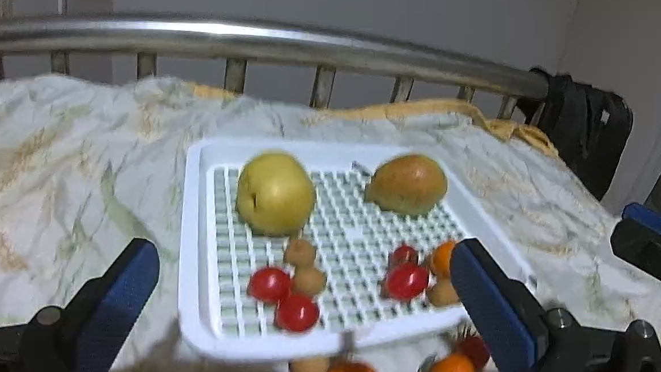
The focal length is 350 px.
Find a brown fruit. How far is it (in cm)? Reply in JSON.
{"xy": [409, 185], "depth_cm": 34.1}
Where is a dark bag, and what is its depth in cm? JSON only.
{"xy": [586, 121], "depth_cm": 67.0}
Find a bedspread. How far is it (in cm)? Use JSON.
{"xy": [15, 196], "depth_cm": 25.7}
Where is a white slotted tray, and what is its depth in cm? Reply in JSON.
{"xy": [224, 322], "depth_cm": 22.2}
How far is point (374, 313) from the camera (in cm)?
24.9
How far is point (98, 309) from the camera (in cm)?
6.9
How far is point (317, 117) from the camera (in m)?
0.511
